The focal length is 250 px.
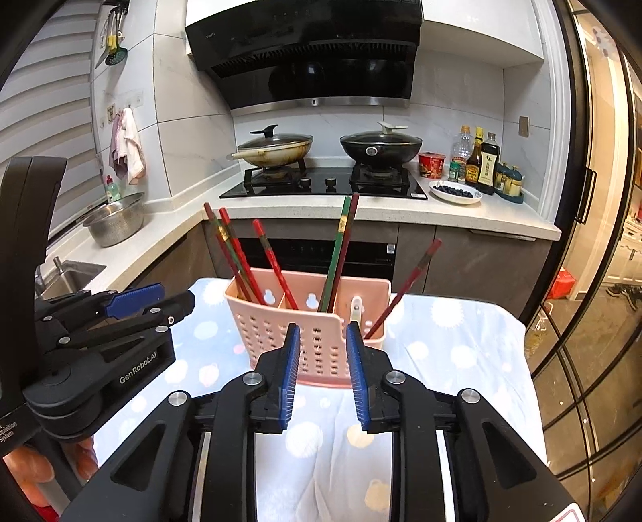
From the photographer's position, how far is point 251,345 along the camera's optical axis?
1.024ft

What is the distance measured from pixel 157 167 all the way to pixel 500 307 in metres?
1.14

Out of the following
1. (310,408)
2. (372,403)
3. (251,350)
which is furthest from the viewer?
(251,350)

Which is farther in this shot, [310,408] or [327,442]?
[310,408]

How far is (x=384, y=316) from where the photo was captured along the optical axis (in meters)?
0.28

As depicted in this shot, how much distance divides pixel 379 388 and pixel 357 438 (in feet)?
0.80

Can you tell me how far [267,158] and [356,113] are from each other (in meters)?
0.53

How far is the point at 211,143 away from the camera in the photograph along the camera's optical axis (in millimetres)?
985

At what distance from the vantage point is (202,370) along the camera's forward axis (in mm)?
337

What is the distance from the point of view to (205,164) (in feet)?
3.19

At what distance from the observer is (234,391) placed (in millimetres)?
70

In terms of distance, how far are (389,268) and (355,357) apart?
0.76 metres

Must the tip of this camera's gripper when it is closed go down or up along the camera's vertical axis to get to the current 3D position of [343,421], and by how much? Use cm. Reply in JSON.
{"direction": "down", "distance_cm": 15.6}

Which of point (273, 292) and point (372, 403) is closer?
point (372, 403)

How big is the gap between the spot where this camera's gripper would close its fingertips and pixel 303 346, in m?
0.16

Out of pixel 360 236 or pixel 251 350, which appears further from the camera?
pixel 360 236

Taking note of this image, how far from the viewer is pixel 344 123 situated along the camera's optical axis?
1070 mm

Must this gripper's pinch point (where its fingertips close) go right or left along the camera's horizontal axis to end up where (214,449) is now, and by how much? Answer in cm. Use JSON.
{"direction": "left", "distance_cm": 2.9}

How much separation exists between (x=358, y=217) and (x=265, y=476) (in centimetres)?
67.1

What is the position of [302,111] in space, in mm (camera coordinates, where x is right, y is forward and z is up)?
(-99, 1063, 791)

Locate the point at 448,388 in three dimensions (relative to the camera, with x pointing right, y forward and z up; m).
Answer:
(0.182, 0.297, -0.171)

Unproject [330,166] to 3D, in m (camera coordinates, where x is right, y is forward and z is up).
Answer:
(0.040, 1.184, 0.523)

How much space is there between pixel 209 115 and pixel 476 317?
1268mm

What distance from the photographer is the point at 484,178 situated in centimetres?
82.3

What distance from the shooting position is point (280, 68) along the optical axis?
81.5cm

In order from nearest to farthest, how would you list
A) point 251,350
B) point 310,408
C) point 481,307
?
point 310,408 < point 251,350 < point 481,307

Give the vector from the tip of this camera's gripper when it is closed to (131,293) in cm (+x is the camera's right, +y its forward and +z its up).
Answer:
(-13.9, 1.2, 1.9)
